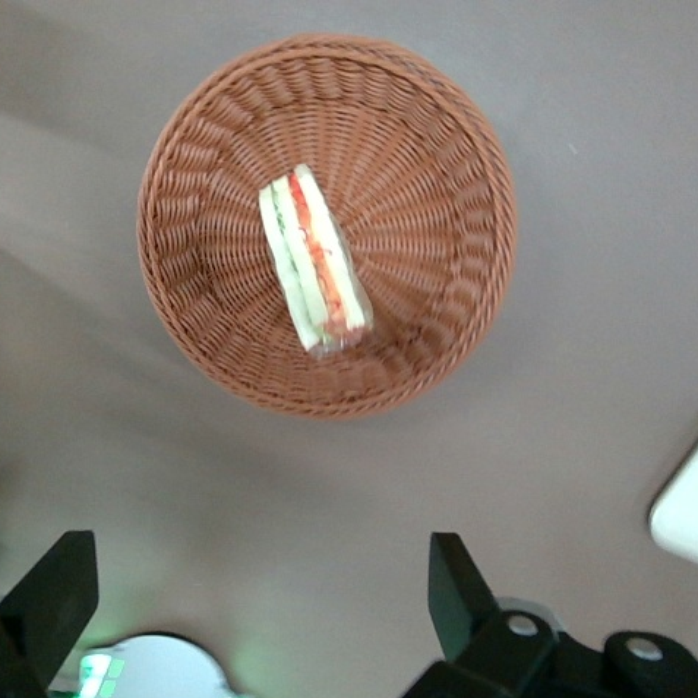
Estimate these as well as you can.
Along the horizontal axis, does the gripper sit right of the basket located at 423,163?
1) Yes
2) No
Answer: 2) No
Which way along the image's horizontal axis does the sandwich need to go to meet the basket located at 423,163? Choose left or right.
1) right
2) left
Answer: 1) right
For the gripper to avoid the sandwich, is the correct image-space direction down or up?
1) up
2) down
Answer: 2) down
